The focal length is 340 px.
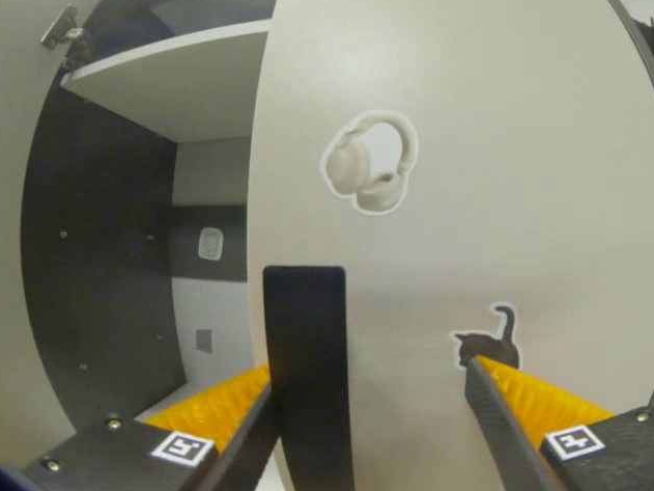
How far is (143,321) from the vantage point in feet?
1.257

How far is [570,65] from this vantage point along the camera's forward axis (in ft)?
0.387

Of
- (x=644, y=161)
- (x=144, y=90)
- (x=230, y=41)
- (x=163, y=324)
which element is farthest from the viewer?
(x=163, y=324)

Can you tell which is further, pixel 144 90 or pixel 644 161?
pixel 144 90

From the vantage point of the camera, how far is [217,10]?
317mm

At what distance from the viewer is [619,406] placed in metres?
0.113

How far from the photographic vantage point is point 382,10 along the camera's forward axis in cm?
13.2

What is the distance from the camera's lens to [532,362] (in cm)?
12.3

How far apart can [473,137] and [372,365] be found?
0.389 ft

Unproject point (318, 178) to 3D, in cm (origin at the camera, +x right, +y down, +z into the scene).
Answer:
(-0.4, -3.1, 13.5)

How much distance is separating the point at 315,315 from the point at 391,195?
6.1 centimetres

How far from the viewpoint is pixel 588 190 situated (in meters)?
0.118

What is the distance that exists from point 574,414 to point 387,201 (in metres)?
0.115

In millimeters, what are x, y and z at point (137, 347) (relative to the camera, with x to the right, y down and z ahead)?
(-245, 148, 361)

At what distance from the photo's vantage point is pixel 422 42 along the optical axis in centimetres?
12.9

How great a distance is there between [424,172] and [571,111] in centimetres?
8.9

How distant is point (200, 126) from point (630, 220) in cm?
45.2

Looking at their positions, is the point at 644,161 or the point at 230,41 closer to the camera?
the point at 644,161

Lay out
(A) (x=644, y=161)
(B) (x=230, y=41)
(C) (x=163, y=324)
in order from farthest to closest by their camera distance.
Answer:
(C) (x=163, y=324), (B) (x=230, y=41), (A) (x=644, y=161)

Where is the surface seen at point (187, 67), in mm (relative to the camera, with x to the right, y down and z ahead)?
(-129, -169, 235)

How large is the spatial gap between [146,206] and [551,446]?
46.4 centimetres

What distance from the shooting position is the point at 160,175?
0.419m
